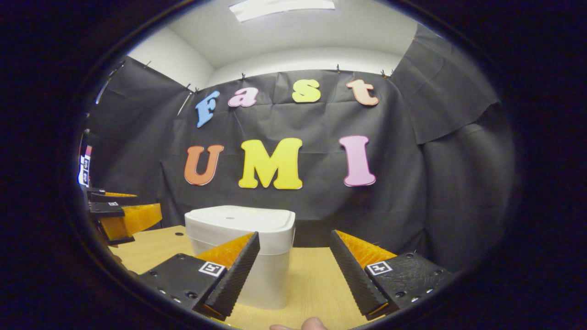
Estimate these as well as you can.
Q: Which is farther out, point [335, 221] or point [230, 261]? Reply in plain English.
A: Point [335, 221] is the farther one.
Q: Need to know the nearer one: point [278, 238] or point [297, 116]. Reply in plain English.
A: Point [278, 238] is the nearer one.
Q: Would you say point [207, 114] or point [248, 173] is farther from the camera? Reply in plain English.
A: point [207, 114]
